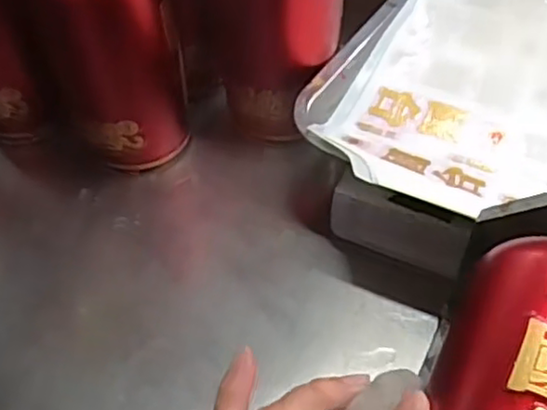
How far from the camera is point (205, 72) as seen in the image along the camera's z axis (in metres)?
0.533

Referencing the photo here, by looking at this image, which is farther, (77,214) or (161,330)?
(77,214)

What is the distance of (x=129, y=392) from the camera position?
37.5 centimetres

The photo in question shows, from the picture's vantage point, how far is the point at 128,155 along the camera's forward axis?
46.5cm

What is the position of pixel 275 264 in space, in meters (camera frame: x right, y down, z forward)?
(0.002, 0.038, 0.427)

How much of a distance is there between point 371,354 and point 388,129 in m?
0.142

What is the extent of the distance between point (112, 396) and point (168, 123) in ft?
0.617

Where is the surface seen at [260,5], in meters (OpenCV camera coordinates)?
(-0.008, -0.124, 0.412)

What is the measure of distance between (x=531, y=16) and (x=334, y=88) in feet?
0.562

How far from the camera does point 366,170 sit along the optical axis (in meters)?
0.365

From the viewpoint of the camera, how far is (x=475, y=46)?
474 millimetres

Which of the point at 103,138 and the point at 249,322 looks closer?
the point at 249,322

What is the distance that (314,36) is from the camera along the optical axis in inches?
17.01

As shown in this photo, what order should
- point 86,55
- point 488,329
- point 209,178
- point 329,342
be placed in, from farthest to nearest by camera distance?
point 209,178 → point 86,55 → point 329,342 → point 488,329

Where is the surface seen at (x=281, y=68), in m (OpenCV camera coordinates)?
(0.005, -0.090, 0.441)

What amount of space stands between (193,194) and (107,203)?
6.0cm

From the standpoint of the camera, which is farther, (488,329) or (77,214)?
(77,214)

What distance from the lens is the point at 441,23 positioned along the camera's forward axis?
48.3 cm

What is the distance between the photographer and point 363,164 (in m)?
0.369

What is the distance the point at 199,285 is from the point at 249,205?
0.072m

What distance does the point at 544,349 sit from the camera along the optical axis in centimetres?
22.9

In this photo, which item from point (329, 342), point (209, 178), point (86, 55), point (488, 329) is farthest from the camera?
point (209, 178)

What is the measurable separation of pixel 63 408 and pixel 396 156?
0.237 meters
